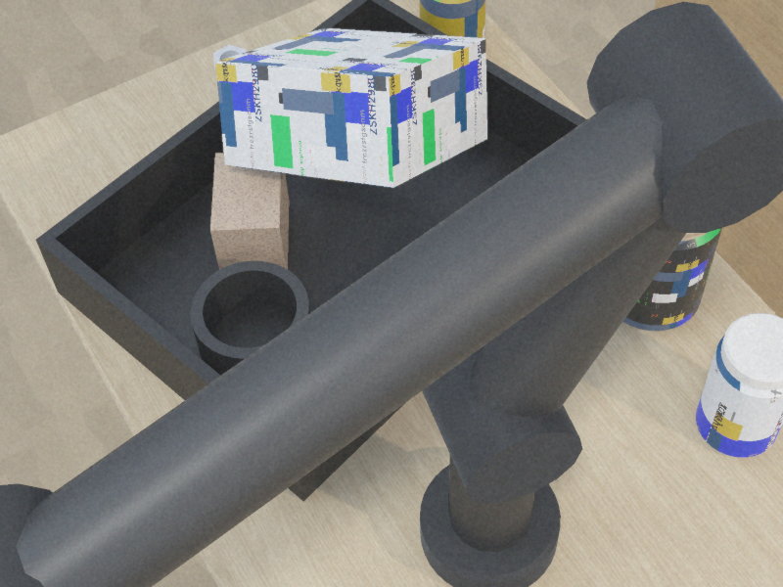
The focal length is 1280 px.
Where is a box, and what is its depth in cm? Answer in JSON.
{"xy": [353, 105], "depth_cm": 97.5}
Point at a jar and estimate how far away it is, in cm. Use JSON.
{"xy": [745, 387], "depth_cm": 92.1}
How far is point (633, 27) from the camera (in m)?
0.635
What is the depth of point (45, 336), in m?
2.162
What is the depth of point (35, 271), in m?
2.241
